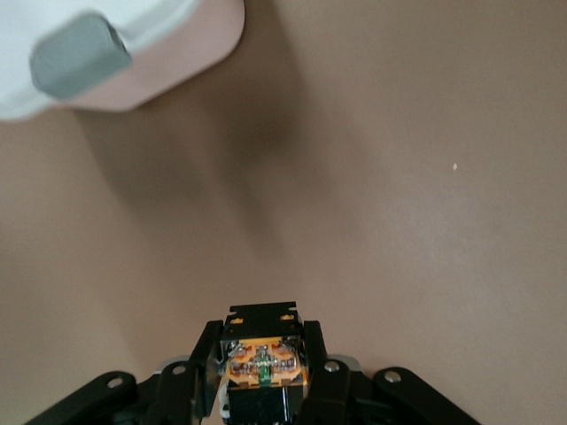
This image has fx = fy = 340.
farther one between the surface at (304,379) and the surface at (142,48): the surface at (142,48)
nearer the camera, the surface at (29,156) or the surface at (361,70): the surface at (361,70)
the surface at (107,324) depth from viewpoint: 0.427 metres
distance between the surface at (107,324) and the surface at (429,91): 0.452 metres
